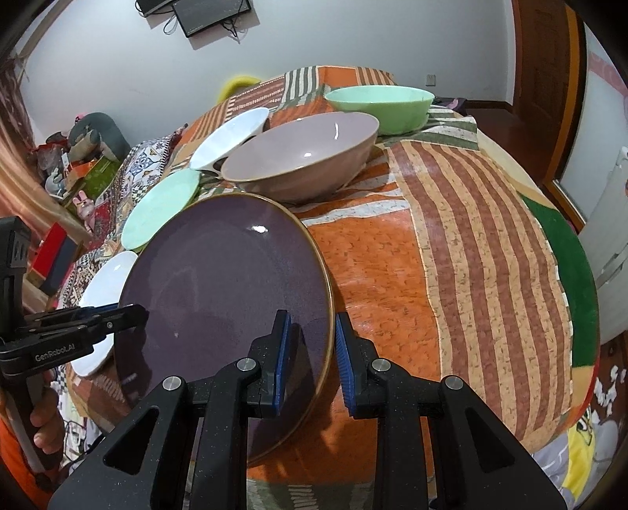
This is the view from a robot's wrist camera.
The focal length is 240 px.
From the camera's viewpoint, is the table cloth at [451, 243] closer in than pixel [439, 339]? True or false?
False
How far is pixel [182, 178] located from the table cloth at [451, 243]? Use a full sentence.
The 3D distance between pixel [182, 178] and the table cloth at [451, 243] comes to 0.425 meters.
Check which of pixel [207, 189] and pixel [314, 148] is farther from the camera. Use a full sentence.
Comparing pixel [207, 189] with pixel [314, 148], the object at greater depth is pixel [207, 189].
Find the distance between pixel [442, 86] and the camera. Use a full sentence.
Pixel [442, 86] lies at roughly 1.205 meters from the camera.
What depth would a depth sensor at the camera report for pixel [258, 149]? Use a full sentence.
Measured from the camera, pixel [258, 149] is 0.252 meters away.
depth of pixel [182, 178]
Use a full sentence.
Seen from the camera, pixel [182, 178] lies at a depth of 0.381 meters.
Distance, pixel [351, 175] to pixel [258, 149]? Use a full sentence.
The 3D distance between pixel [351, 175] and pixel [258, 149] comes to 0.126 meters.
